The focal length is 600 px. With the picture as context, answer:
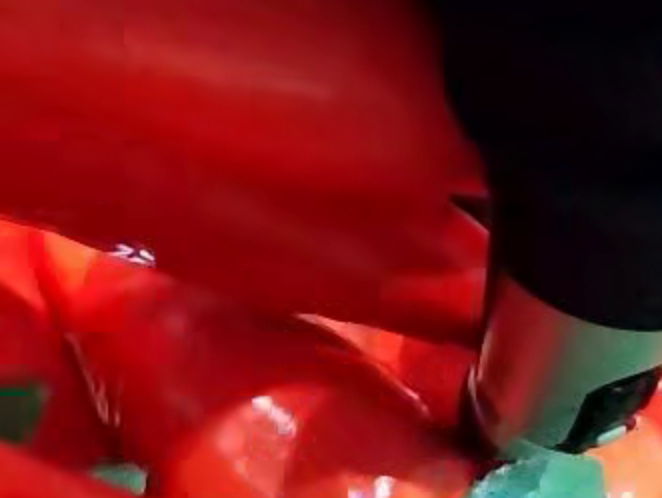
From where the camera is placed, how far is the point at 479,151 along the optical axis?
0.066 m

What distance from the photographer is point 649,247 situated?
0.062 m

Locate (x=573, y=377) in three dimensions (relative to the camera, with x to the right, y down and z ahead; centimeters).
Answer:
(3.1, 1.6, 7.6)

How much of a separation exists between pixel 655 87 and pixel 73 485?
72mm

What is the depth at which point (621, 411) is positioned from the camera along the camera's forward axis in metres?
0.081

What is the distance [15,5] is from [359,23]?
0.034 meters

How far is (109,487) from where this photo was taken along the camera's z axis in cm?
7.5

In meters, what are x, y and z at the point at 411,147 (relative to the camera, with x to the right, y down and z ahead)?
(0.009, -0.011, 0.066)

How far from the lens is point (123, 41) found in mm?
61

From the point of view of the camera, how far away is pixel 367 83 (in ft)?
0.199

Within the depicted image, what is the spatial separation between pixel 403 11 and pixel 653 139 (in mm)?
25

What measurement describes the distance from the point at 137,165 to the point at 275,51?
0.036m

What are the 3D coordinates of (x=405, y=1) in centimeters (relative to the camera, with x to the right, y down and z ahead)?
(0.7, -2.3, 5.6)

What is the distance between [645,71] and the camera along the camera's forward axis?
0.048m

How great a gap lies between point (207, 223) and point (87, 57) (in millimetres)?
31

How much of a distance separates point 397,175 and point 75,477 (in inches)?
2.07

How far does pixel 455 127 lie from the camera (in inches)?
2.52

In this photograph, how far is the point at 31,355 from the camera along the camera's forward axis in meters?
0.108
